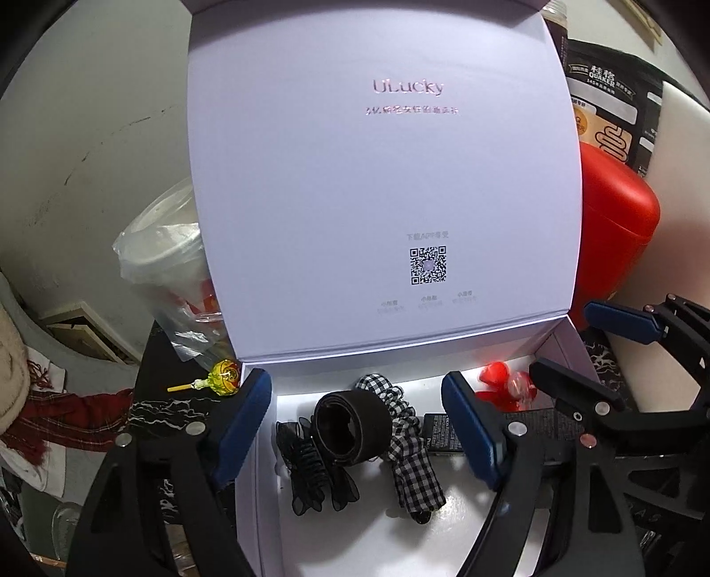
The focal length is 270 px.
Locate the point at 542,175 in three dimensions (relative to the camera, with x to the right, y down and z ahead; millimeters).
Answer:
(105, -69, 113)

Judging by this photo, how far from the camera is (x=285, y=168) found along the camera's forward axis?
111 mm

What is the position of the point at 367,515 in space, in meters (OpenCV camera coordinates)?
(0.009, 0.138, 0.135)

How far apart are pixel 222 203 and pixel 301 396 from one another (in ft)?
0.461

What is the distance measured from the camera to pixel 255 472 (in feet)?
0.417

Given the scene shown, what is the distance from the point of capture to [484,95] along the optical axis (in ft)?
0.319

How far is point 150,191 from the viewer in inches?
11.07

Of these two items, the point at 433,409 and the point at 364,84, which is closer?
the point at 364,84

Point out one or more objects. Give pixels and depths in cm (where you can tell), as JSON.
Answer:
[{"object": "black roll", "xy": [353, 428]}, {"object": "white box", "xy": [562, 351], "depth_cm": 15.6}]

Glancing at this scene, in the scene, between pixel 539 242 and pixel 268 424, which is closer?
pixel 539 242

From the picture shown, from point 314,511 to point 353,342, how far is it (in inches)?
4.67

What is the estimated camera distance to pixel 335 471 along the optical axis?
0.446 feet

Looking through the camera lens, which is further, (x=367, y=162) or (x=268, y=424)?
(x=268, y=424)

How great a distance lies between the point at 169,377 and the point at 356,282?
0.693ft

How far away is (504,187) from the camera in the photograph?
0.117 meters

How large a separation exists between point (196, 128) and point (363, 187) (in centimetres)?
9.2

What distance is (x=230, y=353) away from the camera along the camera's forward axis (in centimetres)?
18.7

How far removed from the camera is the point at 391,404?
153mm
